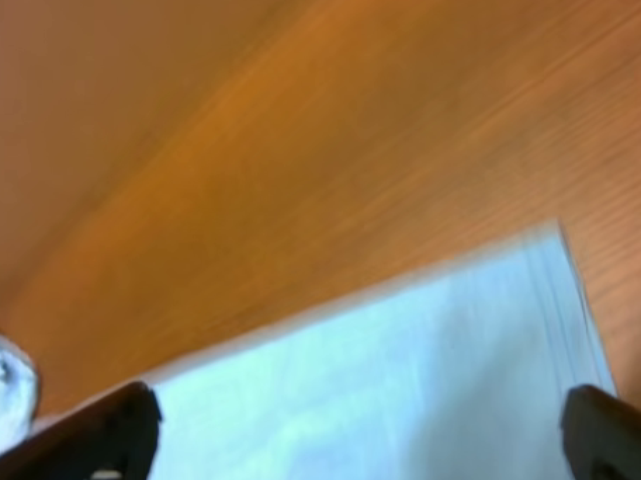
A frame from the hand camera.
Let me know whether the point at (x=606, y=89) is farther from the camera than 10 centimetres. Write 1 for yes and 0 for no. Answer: 1
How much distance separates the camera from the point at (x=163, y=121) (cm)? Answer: ~34.6 centimetres
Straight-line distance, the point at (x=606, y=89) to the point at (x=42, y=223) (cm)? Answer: ~40.3 centimetres
